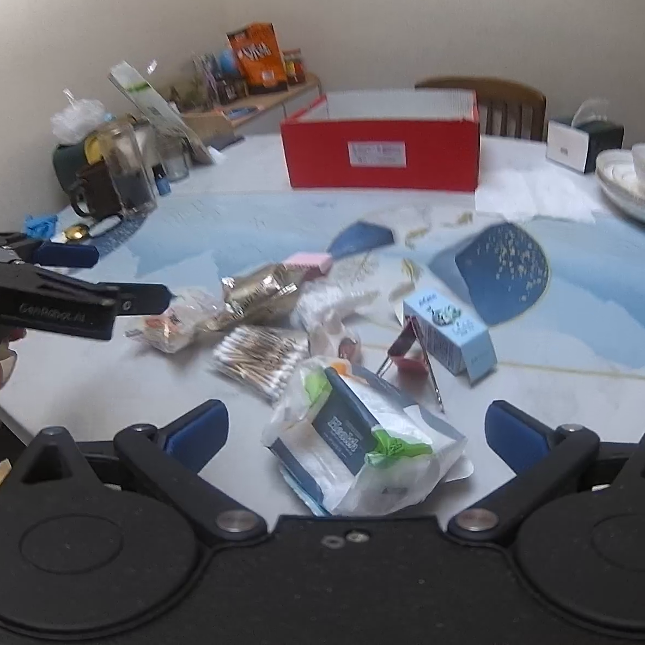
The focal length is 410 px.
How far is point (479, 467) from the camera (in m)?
0.25
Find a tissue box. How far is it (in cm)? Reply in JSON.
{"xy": [583, 141], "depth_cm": 54.9}
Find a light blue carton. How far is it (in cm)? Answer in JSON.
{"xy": [449, 332], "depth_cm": 30.0}
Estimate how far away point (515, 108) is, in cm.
116.4
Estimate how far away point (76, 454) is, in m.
0.07
